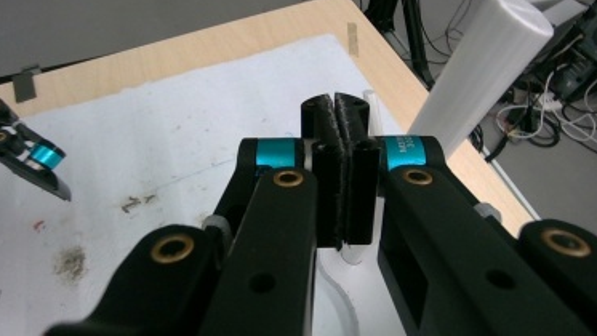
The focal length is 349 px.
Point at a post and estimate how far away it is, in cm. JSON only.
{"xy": [481, 61], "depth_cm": 9.7}
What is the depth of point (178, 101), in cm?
38.6
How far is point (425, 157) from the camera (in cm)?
9.1
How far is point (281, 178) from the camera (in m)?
0.08
